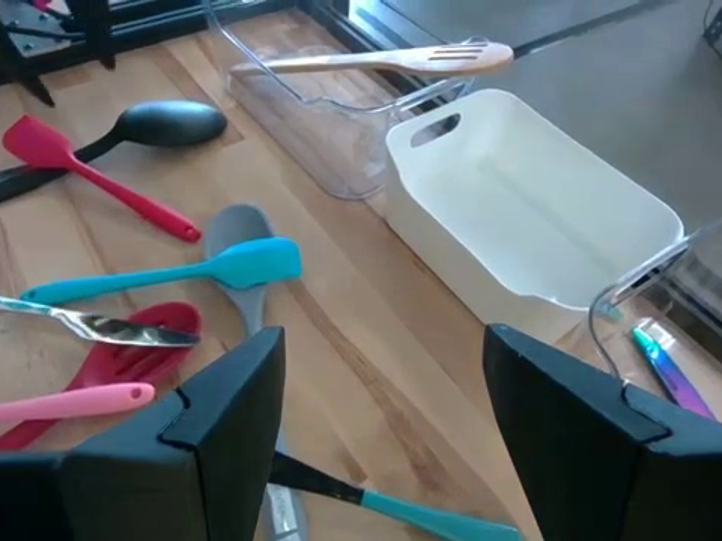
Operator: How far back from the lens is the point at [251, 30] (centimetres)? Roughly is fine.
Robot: About 59 centimeters from the camera.
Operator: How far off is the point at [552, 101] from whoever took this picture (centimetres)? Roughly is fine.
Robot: The camera is 205 centimeters from the point at [552, 101].
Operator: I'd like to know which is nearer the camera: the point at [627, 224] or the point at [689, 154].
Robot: Closer: the point at [627, 224]
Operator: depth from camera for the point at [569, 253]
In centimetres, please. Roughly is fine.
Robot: Roughly 42 centimeters.
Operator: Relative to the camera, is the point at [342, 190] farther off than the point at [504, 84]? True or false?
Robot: False
